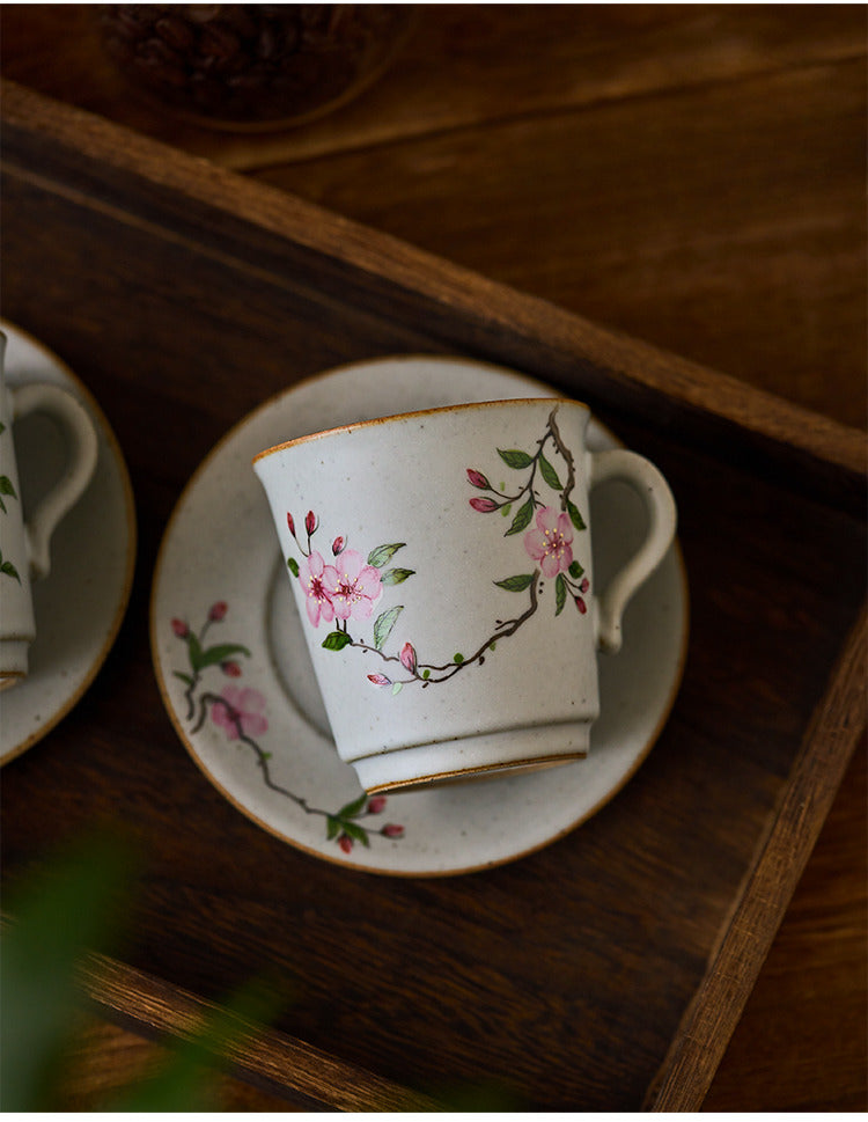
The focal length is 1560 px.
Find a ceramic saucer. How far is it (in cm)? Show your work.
Position in the image: (280, 690)
Endpoints: (164, 537), (623, 783)
Size in the image = sqrt((623 - 164)**2 + (783 - 537)**2) = 521 px
True size ~ 14.4 cm
Depth = focal length * true size / size in the image = 1560 * 14.4 / 521 = 43.1 cm
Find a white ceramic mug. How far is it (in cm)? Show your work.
Position in the image: (455, 583)
Endpoints: (451, 781), (458, 405)
Size in the image = sqrt((458 - 451)**2 + (781 - 405)**2) = 376 px
True size ~ 9.3 cm
Depth = focal length * true size / size in the image = 1560 * 9.3 / 376 = 38.6 cm
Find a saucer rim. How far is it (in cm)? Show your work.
Position in the image: (301, 843)
Endpoints: (264, 403), (537, 848)
Size in the image = sqrt((537 - 264)**2 + (848 - 403)**2) = 522 px
True size ~ 14.2 cm
Depth = focal length * true size / size in the image = 1560 * 14.2 / 522 = 42.4 cm
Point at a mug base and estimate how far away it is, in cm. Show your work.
Position in the image: (471, 760)
Endpoints: (358, 776), (587, 741)
Size in the image = sqrt((587 - 358)**2 + (776 - 741)**2) = 232 px
True size ~ 5.9 cm
Depth = focal length * true size / size in the image = 1560 * 5.9 / 232 = 39.7 cm
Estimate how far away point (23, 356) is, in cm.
44.2
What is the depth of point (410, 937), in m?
0.438
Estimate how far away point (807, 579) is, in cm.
45.6
